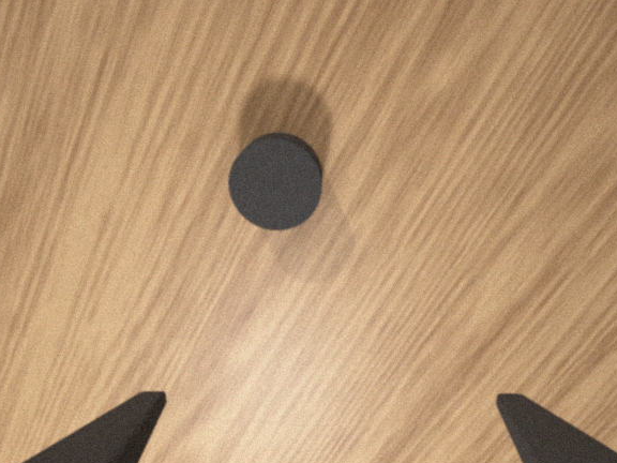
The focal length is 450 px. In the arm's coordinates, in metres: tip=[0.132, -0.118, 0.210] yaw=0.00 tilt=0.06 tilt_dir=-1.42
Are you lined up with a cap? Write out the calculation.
Cap: at (276, 181)
Where the gripper would land: (329, 222)
Gap right in the image ~ -0.024 m
Gap up in the image ~ 0.026 m
Image right, in the arm's axes = (cos(yaw), sin(yaw)) = (cos(0.00), sin(0.00)) = (1.000, 0.000)
Image up, in the arm's axes = (-sin(yaw), cos(yaw)) = (0.000, 1.000)
Move = gap right * image right + gap up * image up = -0.024 * (1.000, 0.000) + 0.026 * (0.000, 1.000) = (-0.024, 0.026) m
New position = tip + move = (0.132, -0.118) + (-0.024, 0.026) = (0.108, -0.092) m
Distance to move = sqrt((-0.024)**2 + 0.026**2) = 0.035 m
Lined up (within 0.02 m)? 0.035 >= 0.02, so no
